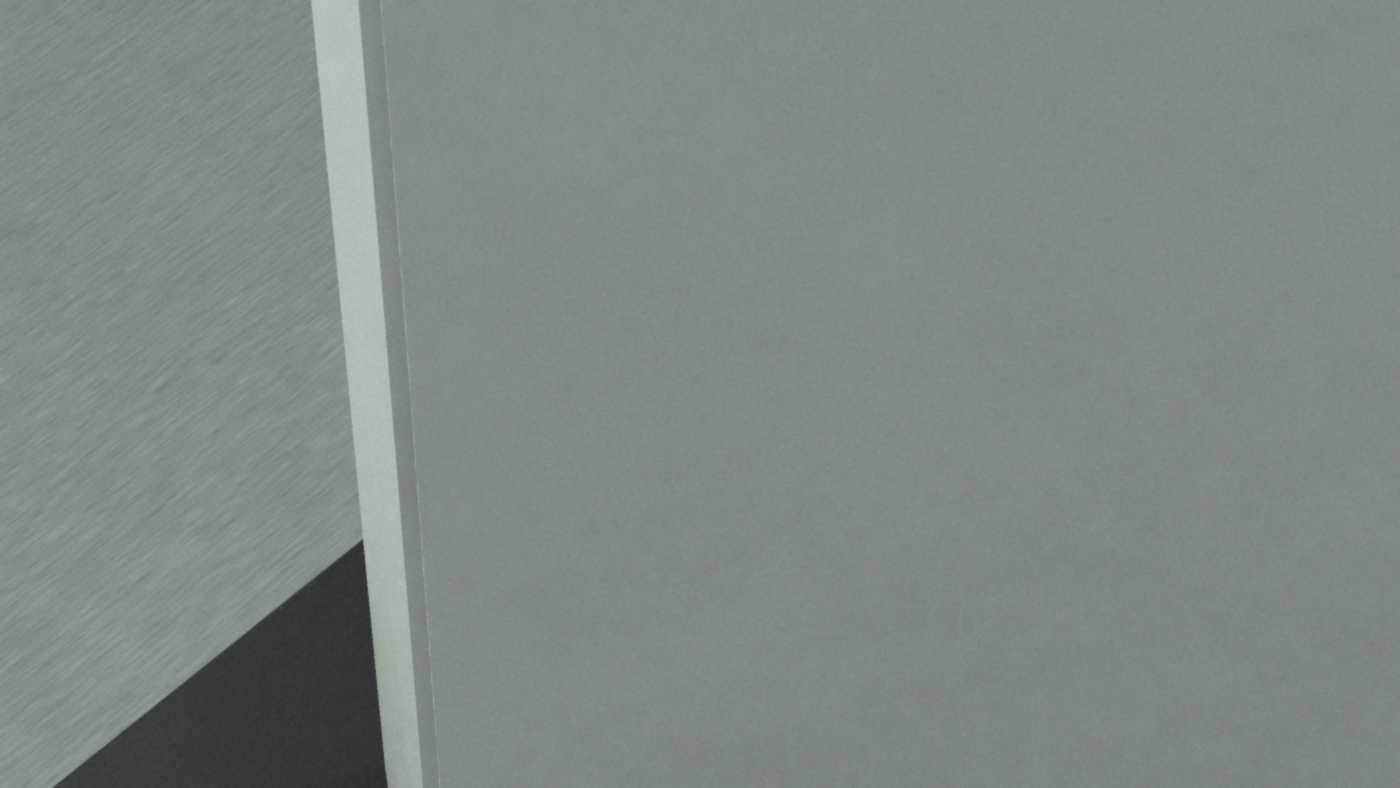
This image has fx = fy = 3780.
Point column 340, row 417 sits 103.5 in from the camera.
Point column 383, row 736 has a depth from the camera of 54.4 in.
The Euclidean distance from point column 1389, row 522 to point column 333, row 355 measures 71.0 in.
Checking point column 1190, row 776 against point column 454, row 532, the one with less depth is point column 454, row 532.
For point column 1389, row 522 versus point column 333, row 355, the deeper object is point column 333, row 355.
